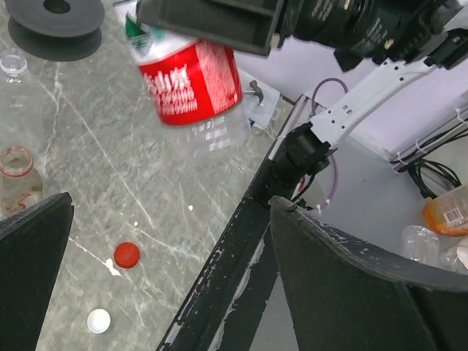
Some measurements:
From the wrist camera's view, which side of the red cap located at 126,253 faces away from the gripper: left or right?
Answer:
Left.
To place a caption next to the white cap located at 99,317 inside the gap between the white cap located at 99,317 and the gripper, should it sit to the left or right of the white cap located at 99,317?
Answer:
Right.
